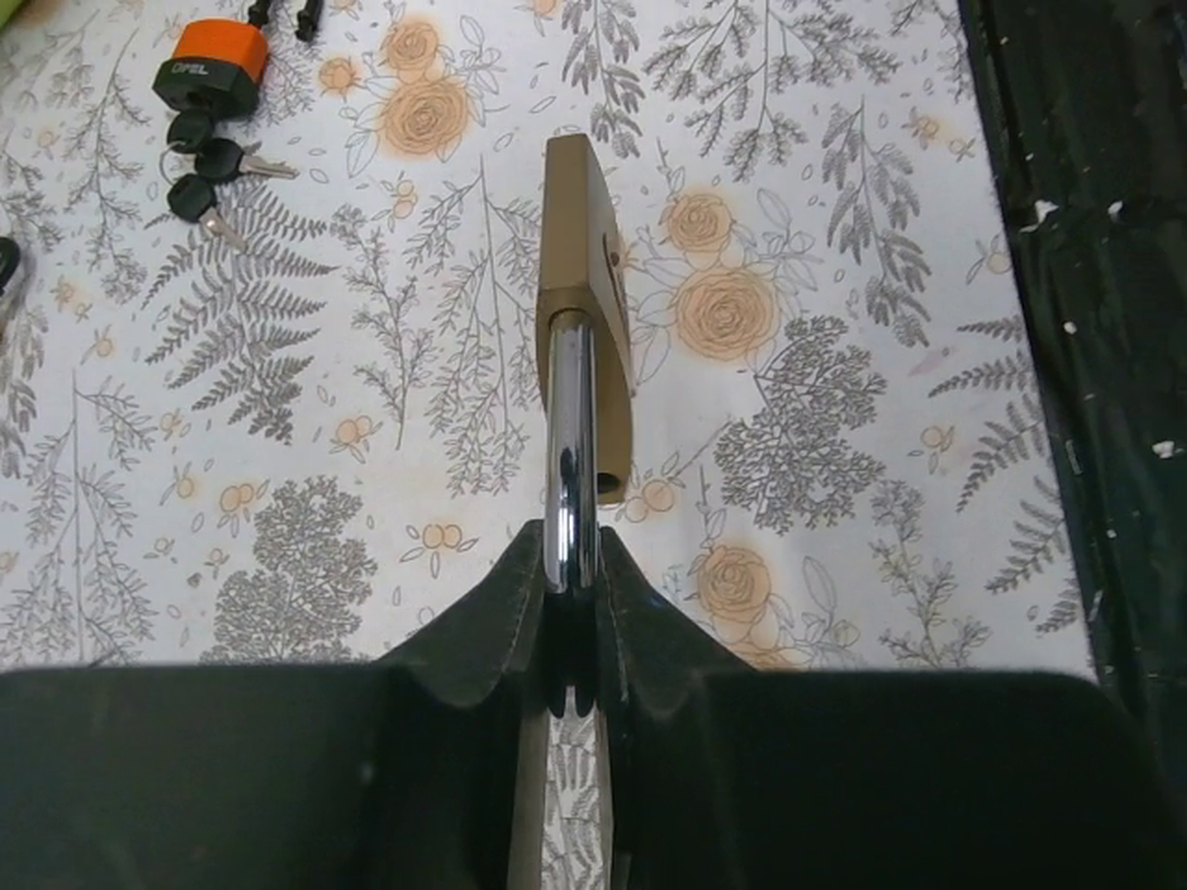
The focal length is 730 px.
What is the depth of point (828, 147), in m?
0.295
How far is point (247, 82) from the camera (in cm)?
34.7
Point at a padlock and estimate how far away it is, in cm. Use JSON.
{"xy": [212, 75], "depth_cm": 33.8}
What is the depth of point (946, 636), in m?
0.248
